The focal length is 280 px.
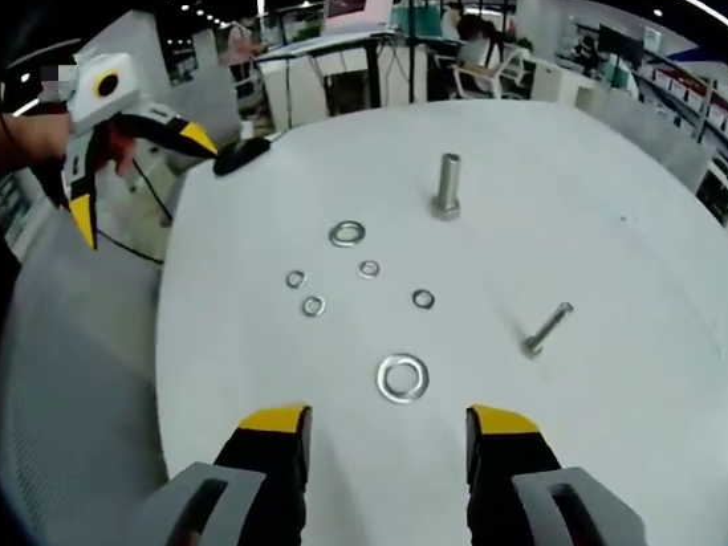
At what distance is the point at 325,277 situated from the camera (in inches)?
9.59

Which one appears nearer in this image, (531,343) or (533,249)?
(531,343)

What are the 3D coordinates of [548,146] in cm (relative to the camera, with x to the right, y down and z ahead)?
(34.4, -24.7, 41.1)

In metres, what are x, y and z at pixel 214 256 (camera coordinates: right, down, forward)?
(-0.165, -0.020, 0.278)

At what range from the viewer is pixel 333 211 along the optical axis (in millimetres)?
304

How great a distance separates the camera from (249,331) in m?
0.214

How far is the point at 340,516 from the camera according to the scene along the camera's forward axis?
0.122 meters

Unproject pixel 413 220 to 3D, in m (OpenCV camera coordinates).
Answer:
(0.050, -0.054, 0.283)

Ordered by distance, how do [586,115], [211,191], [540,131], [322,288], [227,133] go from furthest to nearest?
1. [227,133]
2. [586,115]
3. [540,131]
4. [211,191]
5. [322,288]

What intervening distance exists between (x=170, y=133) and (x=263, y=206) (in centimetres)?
15.1

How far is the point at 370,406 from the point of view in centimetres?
16.9

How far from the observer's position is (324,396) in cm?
17.6

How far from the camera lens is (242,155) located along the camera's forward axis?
406mm

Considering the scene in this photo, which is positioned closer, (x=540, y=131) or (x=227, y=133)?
(x=540, y=131)

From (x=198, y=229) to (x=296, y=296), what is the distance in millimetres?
194

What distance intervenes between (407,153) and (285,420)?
0.387 metres

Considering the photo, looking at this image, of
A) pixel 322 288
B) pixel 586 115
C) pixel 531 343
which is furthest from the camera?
pixel 586 115

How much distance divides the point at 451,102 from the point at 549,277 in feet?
1.783

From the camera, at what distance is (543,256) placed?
9.37 inches

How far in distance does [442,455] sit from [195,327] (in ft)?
0.740

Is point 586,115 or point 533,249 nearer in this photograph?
point 533,249

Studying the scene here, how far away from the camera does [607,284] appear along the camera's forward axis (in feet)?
0.682

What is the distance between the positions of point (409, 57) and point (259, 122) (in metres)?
1.599
